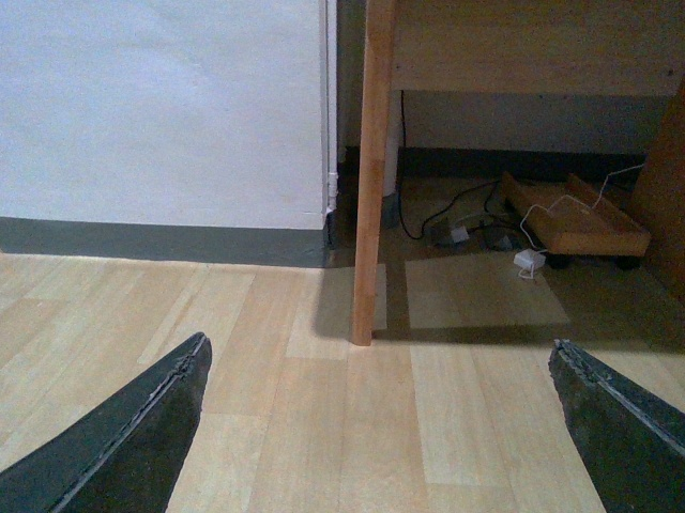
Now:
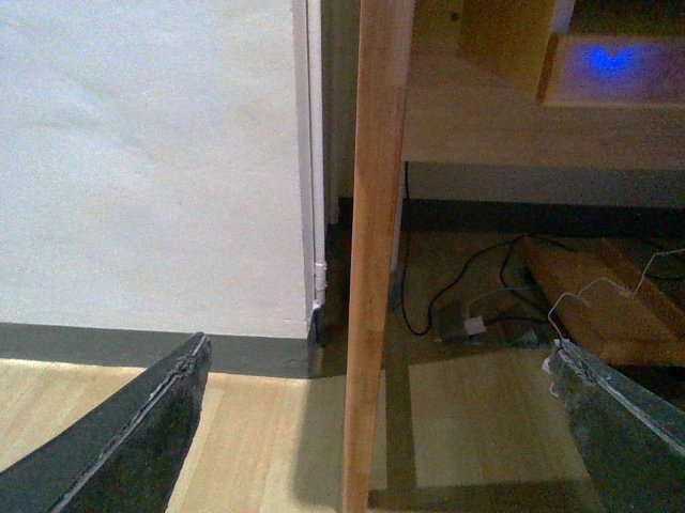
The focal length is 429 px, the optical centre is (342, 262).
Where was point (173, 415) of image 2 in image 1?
on the gripper
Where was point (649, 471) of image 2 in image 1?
on the gripper
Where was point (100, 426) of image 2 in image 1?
on the gripper
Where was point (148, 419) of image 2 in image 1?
on the gripper
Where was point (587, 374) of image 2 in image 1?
on the gripper
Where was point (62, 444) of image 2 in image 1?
on the gripper
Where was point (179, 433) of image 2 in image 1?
on the gripper
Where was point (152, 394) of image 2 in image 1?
on the gripper
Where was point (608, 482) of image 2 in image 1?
on the gripper
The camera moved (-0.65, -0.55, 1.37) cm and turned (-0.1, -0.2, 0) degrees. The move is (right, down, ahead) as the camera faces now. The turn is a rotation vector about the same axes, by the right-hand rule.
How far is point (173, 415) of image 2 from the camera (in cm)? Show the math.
Match in image 1: it moves with the camera, so can't triangulate
Depth ≈ 8.3 cm
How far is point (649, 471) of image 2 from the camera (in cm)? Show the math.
Match in image 1: it moves with the camera, so can't triangulate
Depth ≈ 7.4 cm
